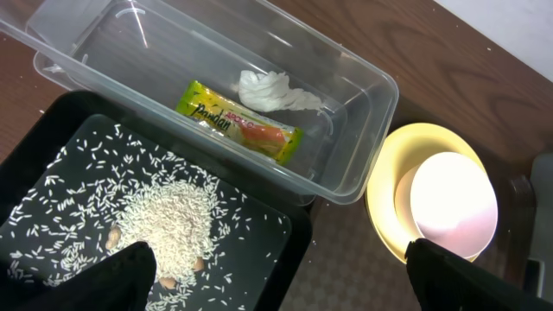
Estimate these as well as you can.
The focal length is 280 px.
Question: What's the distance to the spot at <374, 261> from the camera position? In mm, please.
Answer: I'd say 333 mm.

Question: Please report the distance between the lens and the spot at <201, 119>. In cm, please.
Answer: Close to 30.3 cm.

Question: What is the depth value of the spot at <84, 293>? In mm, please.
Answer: The camera is 63 mm from the spot at <84, 293>.

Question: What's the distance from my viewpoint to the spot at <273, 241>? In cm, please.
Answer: About 30.9 cm from the camera.

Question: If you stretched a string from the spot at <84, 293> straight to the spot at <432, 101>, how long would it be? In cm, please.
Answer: Best guess: 44.3 cm.

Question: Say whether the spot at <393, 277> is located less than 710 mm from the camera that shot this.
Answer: yes

